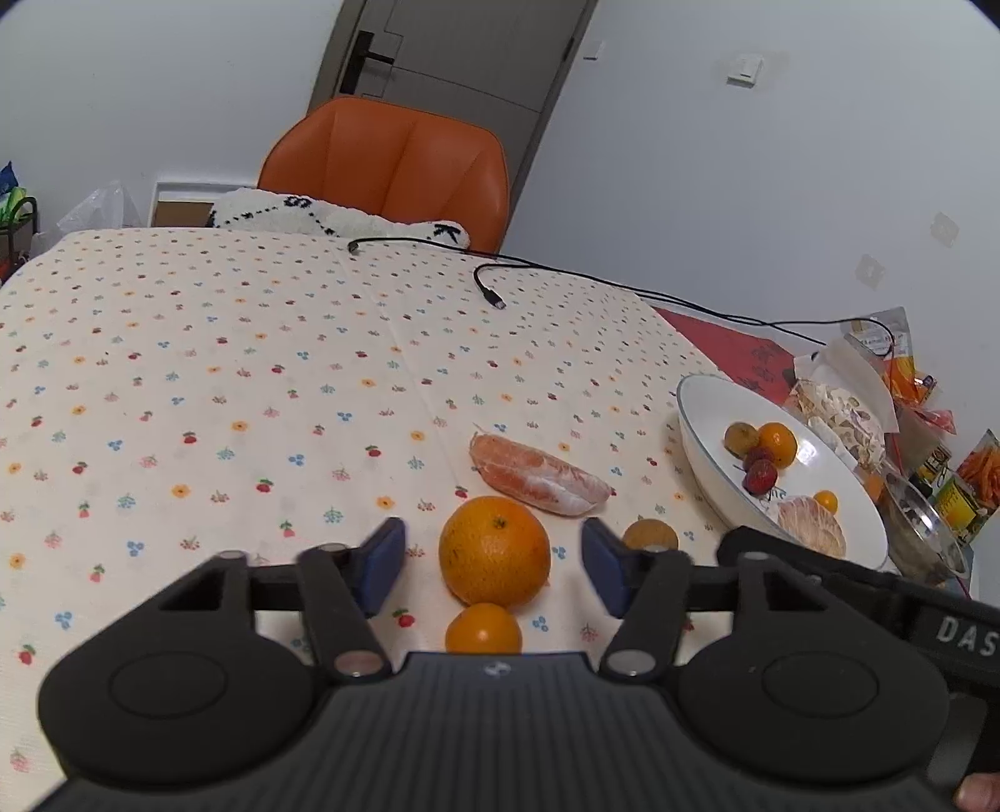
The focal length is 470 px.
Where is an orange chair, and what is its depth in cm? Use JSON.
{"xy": [387, 169], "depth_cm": 79.3}
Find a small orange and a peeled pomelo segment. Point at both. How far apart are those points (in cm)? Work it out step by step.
Small orange: at (482, 629), depth ≈ 13.6 cm
Peeled pomelo segment: at (539, 473), depth ≈ 21.5 cm
Offset across the image ≈ 4.7 cm
Depth offset = 21.5 − 13.6 = 7.9 cm
Total distance = √(offset across the image² + depth offset²) = √(4.7² + 7.9²) = 9.2 cm
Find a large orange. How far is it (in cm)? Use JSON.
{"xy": [495, 550], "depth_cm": 15.2}
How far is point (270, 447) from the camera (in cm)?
19.3
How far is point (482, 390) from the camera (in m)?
0.289
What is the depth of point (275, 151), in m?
0.681
